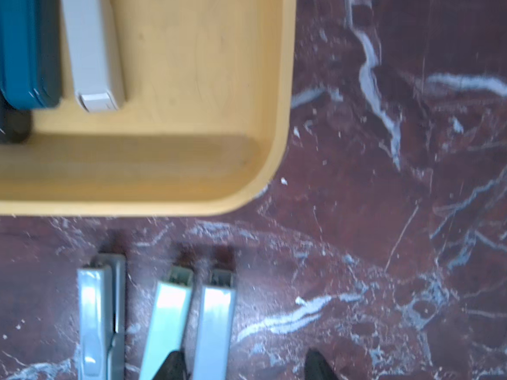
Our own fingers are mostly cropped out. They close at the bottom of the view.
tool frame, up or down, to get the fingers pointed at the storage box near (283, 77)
up
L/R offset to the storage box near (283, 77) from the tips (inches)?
0.9 inches right
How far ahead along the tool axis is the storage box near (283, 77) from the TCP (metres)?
0.125 metres
